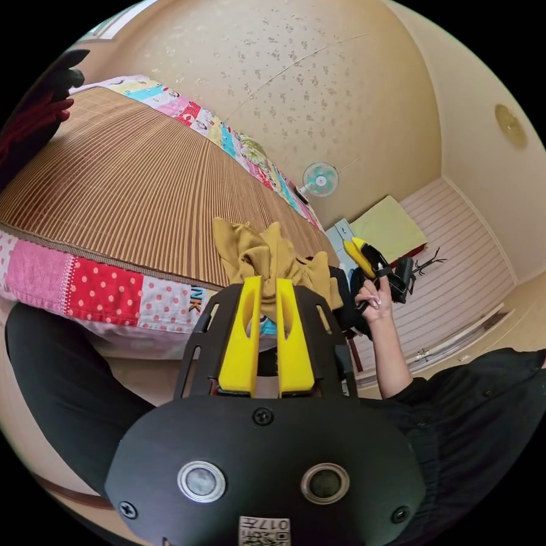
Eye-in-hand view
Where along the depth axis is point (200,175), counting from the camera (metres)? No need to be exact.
Approximately 0.50 metres.

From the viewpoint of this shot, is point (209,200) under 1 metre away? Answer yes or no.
yes

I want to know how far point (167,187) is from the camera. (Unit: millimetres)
Around 350 millimetres.

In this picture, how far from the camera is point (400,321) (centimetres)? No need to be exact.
218 centimetres, roughly.

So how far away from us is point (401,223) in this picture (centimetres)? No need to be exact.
Depth: 212 centimetres.

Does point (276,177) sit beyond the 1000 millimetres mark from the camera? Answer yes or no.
yes

